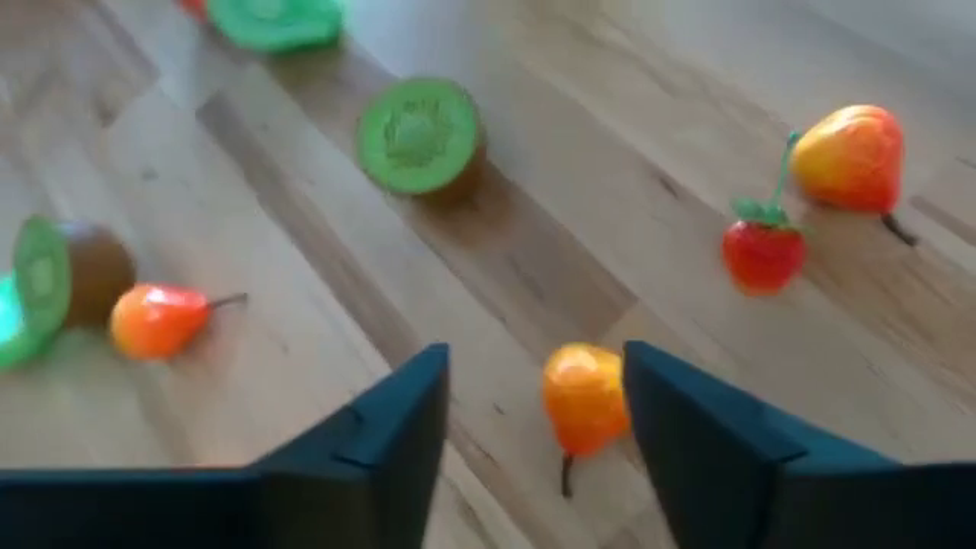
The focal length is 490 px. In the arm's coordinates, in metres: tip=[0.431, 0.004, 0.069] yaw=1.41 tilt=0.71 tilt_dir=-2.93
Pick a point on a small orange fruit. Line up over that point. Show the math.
Small orange fruit: at (584, 398)
Going straight down, the gripper lands at: (579, 378)
Gap right in the image ≈ 0.001 m
Gap up in the image ≈ -0.006 m
Image right, in the arm's axes = (cos(yaw), sin(yaw)) = (cos(1.41), sin(1.41)) = (0.160, 0.987)
Image up, in the arm's axes = (-sin(yaw), cos(yaw)) = (-0.987, 0.160)
Move = gap right × image right + gap up × image up = 0.001 × (0.160, 0.987) + (-0.006) × (-0.987, 0.160) = (0.006, 0.000) m
Target = tip + move = (0.431, 0.004) + (0.006, 0.000) = (0.437, 0.004) m
Length of the move = √(0.006² + 0.000²) = 0.006 m
Lined up to begin with (within 0.02 m)? 0.006 < 0.02, so yes
